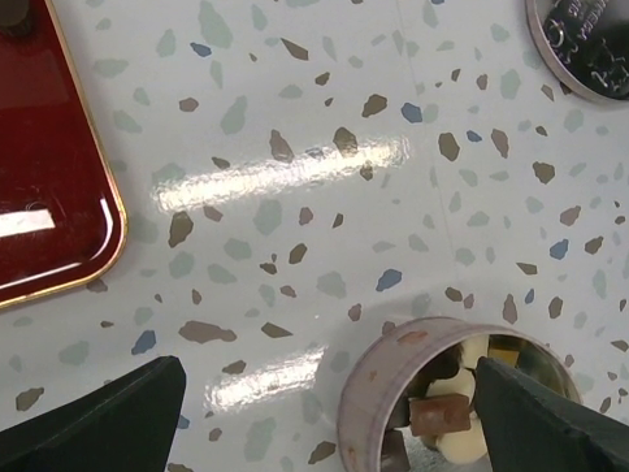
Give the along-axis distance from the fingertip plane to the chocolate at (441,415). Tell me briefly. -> Approximately 2.3 inches.
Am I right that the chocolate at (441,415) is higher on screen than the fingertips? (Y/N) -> N.
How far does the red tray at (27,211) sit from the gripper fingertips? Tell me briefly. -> 7.7 inches away.
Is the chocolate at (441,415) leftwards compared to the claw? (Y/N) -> N
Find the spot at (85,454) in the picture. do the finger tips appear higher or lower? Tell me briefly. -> In the picture, the finger tips appear higher than the spot at (85,454).
